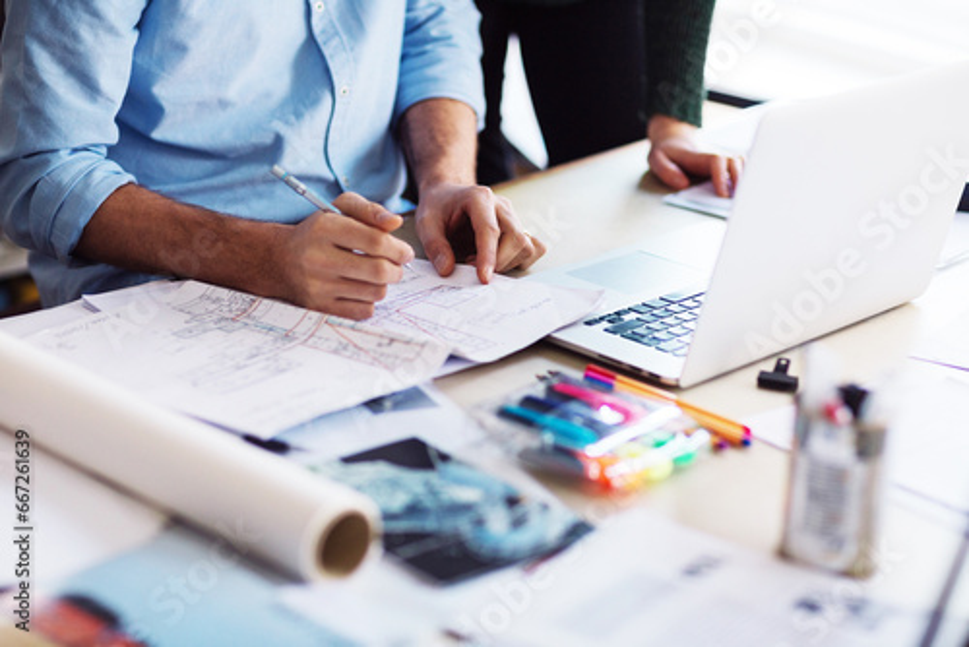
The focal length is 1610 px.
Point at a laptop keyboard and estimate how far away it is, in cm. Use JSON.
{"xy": [656, 322], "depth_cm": 134.9}
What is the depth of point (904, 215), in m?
1.330
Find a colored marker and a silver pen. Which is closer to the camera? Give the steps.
Colored marker: at (690, 409), depth ≈ 119.7 cm
Silver pen: at (311, 196), depth ≈ 136.8 cm
Depths: 119.7 < 136.8
Closer: colored marker
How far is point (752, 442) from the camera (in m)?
1.180
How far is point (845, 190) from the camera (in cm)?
123.7
